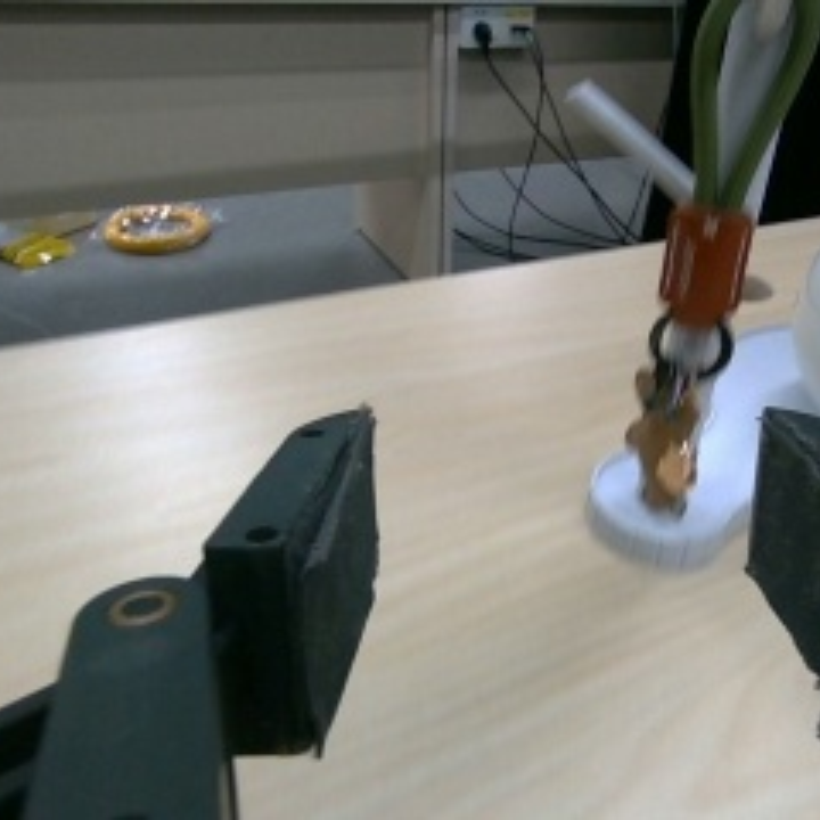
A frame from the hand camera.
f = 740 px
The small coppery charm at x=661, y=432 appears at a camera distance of 26.7 centimeters.
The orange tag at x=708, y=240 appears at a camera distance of 22.6 centimeters.
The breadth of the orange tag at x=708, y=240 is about 2.5 centimeters.
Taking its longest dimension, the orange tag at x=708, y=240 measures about 3.7 centimeters.
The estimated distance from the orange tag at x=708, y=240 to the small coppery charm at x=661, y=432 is 7.3 centimeters.
